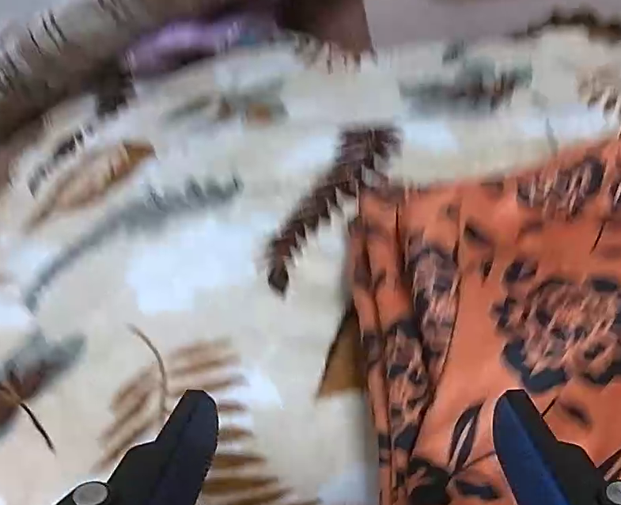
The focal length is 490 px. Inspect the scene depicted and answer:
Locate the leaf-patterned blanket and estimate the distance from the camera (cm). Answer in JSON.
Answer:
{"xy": [101, 329], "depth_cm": 32.7}

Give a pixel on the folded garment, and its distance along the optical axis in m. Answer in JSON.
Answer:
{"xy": [584, 329], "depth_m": 0.201}

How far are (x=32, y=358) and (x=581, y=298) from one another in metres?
0.365

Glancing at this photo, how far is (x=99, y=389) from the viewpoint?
287 mm

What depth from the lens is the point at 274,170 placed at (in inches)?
17.16

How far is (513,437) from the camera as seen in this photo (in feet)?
0.307

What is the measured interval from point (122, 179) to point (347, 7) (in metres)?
0.372

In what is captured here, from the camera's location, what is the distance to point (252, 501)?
0.714ft

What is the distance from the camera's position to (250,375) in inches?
11.06

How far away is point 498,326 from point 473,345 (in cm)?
1.7

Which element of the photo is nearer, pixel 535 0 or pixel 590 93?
pixel 590 93

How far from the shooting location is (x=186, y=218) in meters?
0.409

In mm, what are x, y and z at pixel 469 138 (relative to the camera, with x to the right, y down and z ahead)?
(143, -104, 416)

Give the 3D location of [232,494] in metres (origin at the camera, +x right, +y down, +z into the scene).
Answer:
(-0.041, 0.121, 0.222)

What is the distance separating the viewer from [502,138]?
40.7 cm

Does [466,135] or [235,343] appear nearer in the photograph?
[235,343]

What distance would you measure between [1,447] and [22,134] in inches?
21.19

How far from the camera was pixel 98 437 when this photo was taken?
0.259 meters
